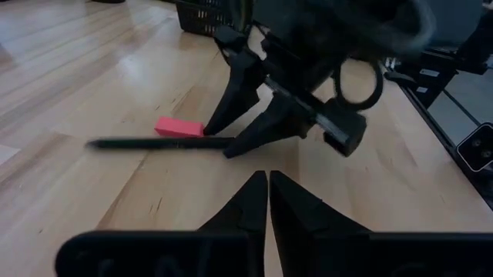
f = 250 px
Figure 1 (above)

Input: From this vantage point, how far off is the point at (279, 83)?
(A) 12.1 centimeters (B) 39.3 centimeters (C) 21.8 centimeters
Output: (C) 21.8 centimeters
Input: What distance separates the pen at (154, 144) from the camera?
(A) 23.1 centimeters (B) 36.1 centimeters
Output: (A) 23.1 centimeters
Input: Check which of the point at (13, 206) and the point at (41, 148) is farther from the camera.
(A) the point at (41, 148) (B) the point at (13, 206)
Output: (A) the point at (41, 148)
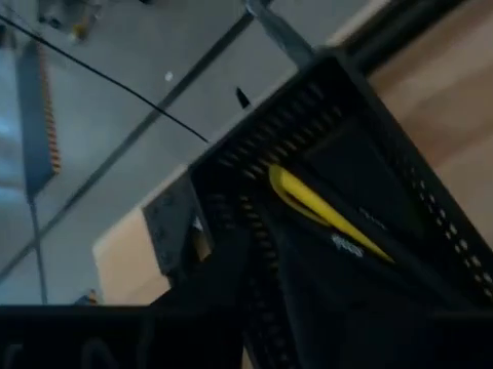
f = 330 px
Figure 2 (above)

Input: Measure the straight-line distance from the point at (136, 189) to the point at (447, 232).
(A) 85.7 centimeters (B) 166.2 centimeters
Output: (B) 166.2 centimeters
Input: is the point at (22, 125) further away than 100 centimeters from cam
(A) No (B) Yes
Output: (B) Yes
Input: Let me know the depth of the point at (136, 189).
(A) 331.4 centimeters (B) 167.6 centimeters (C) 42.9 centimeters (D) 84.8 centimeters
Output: (B) 167.6 centimeters
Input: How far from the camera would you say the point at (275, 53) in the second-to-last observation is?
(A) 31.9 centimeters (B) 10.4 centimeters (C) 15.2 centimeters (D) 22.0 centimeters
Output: (D) 22.0 centimeters
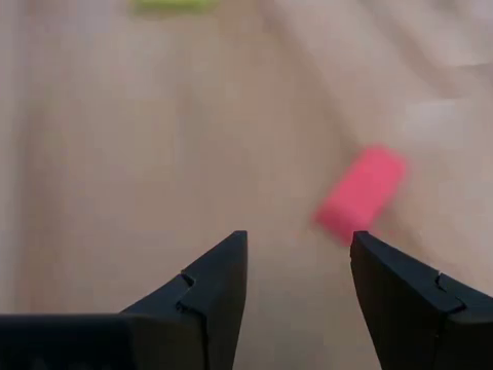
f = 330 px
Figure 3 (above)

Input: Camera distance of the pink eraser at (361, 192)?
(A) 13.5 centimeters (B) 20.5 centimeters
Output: (A) 13.5 centimeters
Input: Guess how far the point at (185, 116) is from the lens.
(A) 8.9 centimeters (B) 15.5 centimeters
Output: (B) 15.5 centimeters
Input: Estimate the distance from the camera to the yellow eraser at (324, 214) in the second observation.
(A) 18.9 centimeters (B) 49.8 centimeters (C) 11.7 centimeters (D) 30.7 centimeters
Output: (A) 18.9 centimeters
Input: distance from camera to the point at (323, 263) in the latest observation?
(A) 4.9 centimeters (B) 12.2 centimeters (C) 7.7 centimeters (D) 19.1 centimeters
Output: (B) 12.2 centimeters
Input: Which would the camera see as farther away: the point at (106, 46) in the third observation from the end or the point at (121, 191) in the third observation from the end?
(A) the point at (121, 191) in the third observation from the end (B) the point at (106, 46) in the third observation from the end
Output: (B) the point at (106, 46) in the third observation from the end
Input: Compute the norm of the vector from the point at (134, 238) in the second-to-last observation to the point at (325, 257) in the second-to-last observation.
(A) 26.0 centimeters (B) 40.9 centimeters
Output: (A) 26.0 centimeters
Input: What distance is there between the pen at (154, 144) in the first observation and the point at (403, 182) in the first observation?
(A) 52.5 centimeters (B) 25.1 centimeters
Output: (B) 25.1 centimeters
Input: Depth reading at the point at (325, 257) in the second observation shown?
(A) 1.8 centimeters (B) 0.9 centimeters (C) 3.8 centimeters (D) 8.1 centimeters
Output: (D) 8.1 centimeters
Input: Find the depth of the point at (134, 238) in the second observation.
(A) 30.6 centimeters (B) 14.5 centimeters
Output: (A) 30.6 centimeters
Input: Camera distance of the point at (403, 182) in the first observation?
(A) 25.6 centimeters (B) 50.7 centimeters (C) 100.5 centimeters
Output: (A) 25.6 centimeters
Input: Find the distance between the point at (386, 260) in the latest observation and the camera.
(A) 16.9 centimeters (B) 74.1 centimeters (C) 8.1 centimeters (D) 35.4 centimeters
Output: (C) 8.1 centimeters
